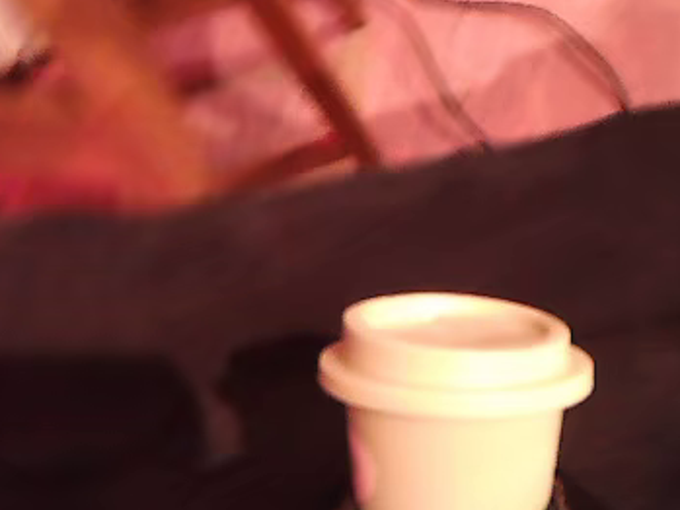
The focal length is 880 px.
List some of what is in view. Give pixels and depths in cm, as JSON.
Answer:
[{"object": "cream-white tapered capsule", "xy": [453, 464], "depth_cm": 9.6}, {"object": "bench", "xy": [76, 473], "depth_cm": 21.8}]

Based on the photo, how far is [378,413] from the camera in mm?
98

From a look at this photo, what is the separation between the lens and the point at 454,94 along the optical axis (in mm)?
1115

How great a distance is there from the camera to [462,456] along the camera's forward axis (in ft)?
0.313

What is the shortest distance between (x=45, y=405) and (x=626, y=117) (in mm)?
166

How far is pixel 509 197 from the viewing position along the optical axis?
0.744 ft

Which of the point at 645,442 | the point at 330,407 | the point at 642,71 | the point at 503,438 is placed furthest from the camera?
the point at 642,71

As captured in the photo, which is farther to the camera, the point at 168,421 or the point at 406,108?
the point at 406,108

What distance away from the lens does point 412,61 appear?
3.784 feet

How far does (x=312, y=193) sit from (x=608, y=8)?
3.219ft

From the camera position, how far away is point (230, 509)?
20.8 centimetres

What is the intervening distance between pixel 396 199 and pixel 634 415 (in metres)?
0.083

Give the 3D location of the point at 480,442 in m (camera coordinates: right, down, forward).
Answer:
(0.015, 0.021, 0.095)

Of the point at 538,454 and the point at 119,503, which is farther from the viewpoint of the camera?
the point at 119,503

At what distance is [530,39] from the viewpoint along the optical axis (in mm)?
1120

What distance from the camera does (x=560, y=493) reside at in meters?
0.108

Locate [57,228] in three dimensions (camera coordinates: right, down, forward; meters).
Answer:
(-0.076, -0.007, 0.248)
